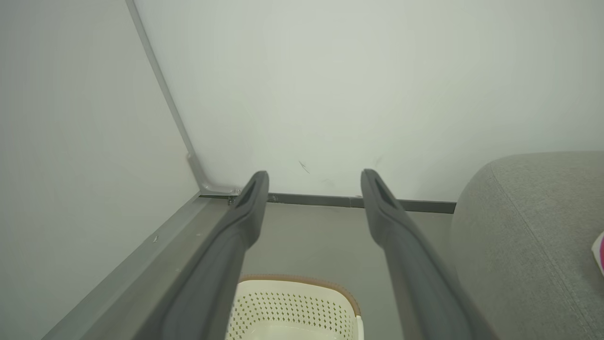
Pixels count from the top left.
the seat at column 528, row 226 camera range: 30.4 centimeters
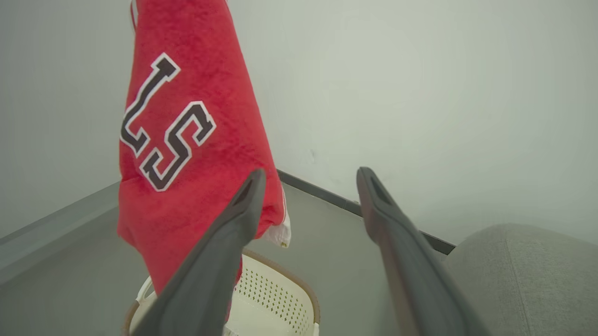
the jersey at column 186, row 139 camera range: 15.6 centimeters
